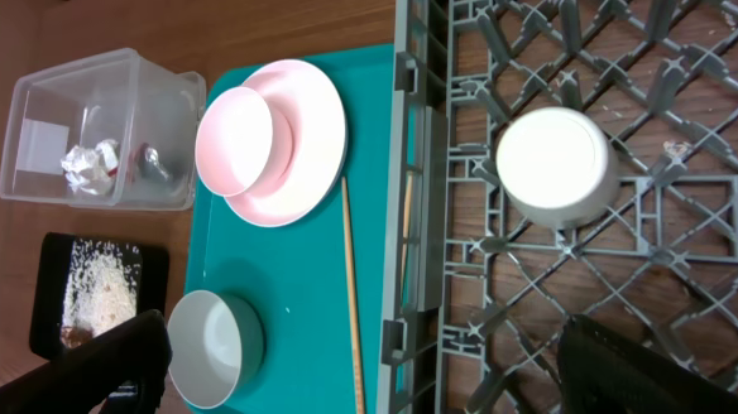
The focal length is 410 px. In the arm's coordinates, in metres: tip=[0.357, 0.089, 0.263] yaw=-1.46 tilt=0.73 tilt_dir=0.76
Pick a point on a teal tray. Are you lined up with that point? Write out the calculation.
Teal tray: pixel (277, 264)
Where the gripper would land if lowered straight down: (519, 269)
Gap right in the picture ≈ -0.254 m
Gap up in the picture ≈ -0.006 m
Picture right, in the arm's axes = (cos(yaw), sin(yaw)) = (cos(-1.46), sin(-1.46)) = (0.111, -0.994)
Picture up, in the arm's axes = (-sin(yaw), cos(yaw)) = (0.994, 0.111)
Move = gap right × picture right + gap up × picture up = -0.254 × (0.111, -0.994) + (-0.006) × (0.994, 0.111) = (-0.034, 0.252) m
Goal = tip + move = (0.357, 0.089) + (-0.034, 0.252) = (0.323, 0.341) m
Length of the move = √((-0.034)² + 0.252²) = 0.254 m
Lined up (within 0.02 m)? 0.254 ≥ 0.02, so no
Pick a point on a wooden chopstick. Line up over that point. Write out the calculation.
Wooden chopstick: pixel (346, 213)
Where the gripper would land if lowered straight down: (519, 269)
Gap right in the picture ≈ -0.163 m
Gap up in the picture ≈ 0.047 m
Picture right, in the arm's axes = (cos(yaw), sin(yaw)) = (cos(-1.46), sin(-1.46)) = (0.111, -0.994)
Picture up, in the arm's axes = (-sin(yaw), cos(yaw)) = (0.994, 0.111)
Move = gap right × picture right + gap up × picture up = -0.163 × (0.111, -0.994) + 0.047 × (0.994, 0.111) = (0.029, 0.167) m
Goal = tip + move = (0.357, 0.089) + (0.029, 0.167) = (0.386, 0.256) m
Length of the move = √(0.029² + 0.167²) = 0.169 m
Lined up before moving (within 0.02 m)? 0.169 ≥ 0.02, so no
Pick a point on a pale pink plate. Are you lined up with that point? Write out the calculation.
Pale pink plate: pixel (296, 90)
Where the gripper would land if lowered straight down: (519, 269)
Gap right in the picture ≈ -0.229 m
Gap up in the picture ≈ 0.186 m
Picture right, in the arm's axes = (cos(yaw), sin(yaw)) = (cos(-1.46), sin(-1.46)) = (0.111, -0.994)
Picture up, in the arm's axes = (-sin(yaw), cos(yaw)) = (0.994, 0.111)
Move = gap right × picture right + gap up × picture up = -0.229 × (0.111, -0.994) + 0.186 × (0.994, 0.111) = (0.159, 0.248) m
Goal = tip + move = (0.357, 0.089) + (0.159, 0.248) = (0.516, 0.337) m
Length of the move = √(0.159² + 0.248²) = 0.295 m
Lined up (within 0.02 m)? 0.295 ≥ 0.02, so no
